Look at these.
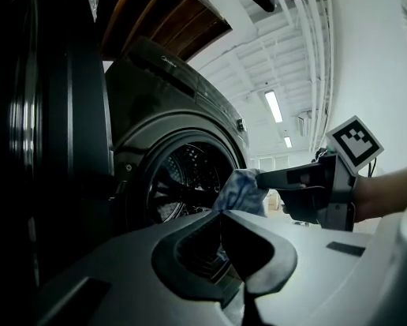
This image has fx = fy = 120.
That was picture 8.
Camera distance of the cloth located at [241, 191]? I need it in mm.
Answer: 194
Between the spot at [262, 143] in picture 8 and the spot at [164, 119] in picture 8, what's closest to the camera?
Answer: spot at [164, 119] in picture 8
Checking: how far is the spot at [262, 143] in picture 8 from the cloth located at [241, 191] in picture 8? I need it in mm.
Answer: 5162
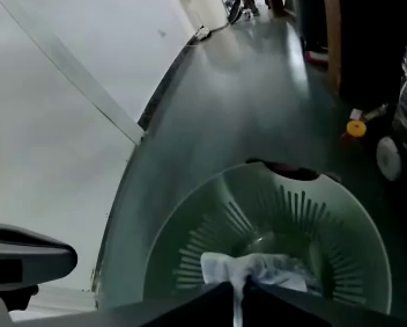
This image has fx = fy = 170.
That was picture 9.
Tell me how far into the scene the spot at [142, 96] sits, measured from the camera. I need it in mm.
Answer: 1301
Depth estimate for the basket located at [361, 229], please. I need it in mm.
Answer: 149
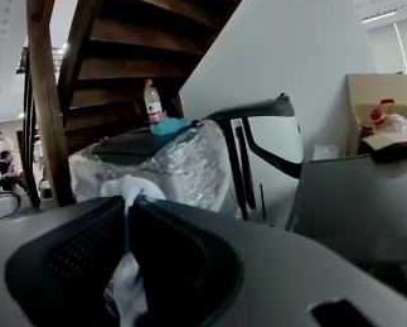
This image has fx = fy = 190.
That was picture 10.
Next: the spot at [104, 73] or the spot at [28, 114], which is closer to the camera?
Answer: spot at [104, 73]
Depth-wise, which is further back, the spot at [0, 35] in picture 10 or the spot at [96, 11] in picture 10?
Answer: spot at [0, 35] in picture 10
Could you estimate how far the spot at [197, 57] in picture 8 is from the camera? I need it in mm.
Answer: 1437
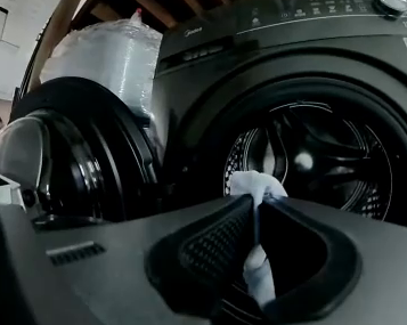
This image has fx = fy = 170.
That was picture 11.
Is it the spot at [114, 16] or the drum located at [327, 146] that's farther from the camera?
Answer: spot at [114, 16]
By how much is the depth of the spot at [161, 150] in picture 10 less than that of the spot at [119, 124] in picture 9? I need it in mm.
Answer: 486
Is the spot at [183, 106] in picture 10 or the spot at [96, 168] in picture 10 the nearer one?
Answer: spot at [96, 168] in picture 10
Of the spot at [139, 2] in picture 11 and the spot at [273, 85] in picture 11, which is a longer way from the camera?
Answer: spot at [139, 2] in picture 11
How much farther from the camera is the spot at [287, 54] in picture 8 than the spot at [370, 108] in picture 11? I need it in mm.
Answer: 1036
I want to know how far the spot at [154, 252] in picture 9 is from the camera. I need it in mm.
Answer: 254
